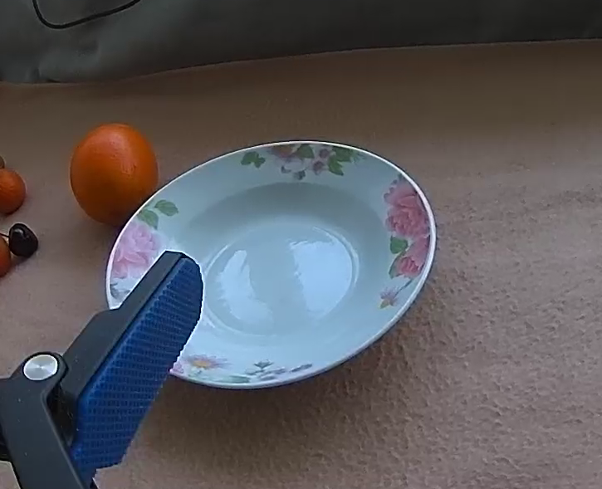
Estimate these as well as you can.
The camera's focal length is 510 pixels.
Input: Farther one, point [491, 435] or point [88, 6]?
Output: point [88, 6]
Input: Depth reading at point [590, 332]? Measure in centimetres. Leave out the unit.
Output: 22.0
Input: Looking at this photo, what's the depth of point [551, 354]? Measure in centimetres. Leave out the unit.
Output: 21.9
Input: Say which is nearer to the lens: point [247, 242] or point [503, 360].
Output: point [503, 360]
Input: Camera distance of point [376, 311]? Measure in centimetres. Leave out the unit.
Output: 23.6
